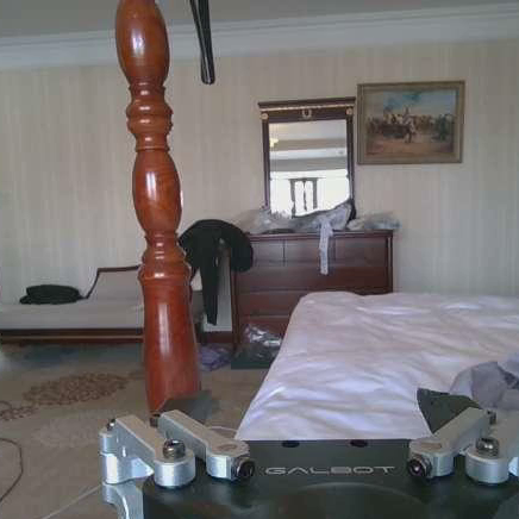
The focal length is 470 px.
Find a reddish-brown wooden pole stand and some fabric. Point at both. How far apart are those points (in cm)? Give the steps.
Reddish-brown wooden pole stand: pixel (141, 29), depth: about 71.0 cm
Fabric: pixel (199, 241), depth: about 307.5 cm
Gap in the image plane: about 37.5 cm
Depth gap = 307.5 - 71.0 = 236.5 cm
Straight-line distance = sqrt(gap in the image plane^2 + depth gap^2) = sqrt(37.5^2 + 236.5^2) = 239.5 cm
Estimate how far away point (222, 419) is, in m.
2.291
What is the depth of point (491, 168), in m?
3.656
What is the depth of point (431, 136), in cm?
364.6
